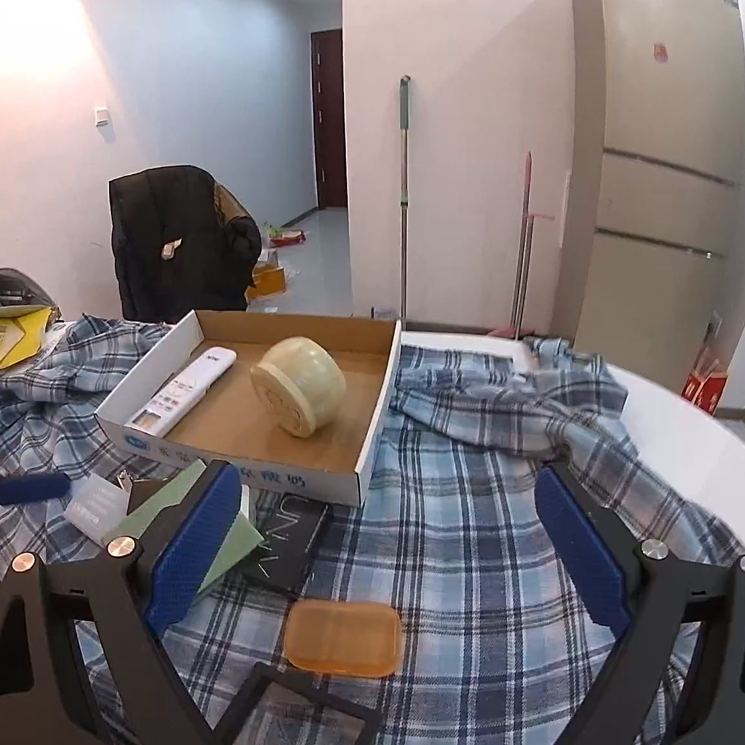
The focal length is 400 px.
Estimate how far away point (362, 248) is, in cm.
174.5
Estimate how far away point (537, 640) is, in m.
0.17
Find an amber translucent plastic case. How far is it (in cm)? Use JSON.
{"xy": [344, 636], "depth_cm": 17.5}
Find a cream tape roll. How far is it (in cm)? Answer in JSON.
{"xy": [299, 385], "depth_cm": 27.2}
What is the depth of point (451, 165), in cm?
146.5
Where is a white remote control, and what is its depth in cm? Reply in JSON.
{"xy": [182, 396], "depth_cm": 32.9}
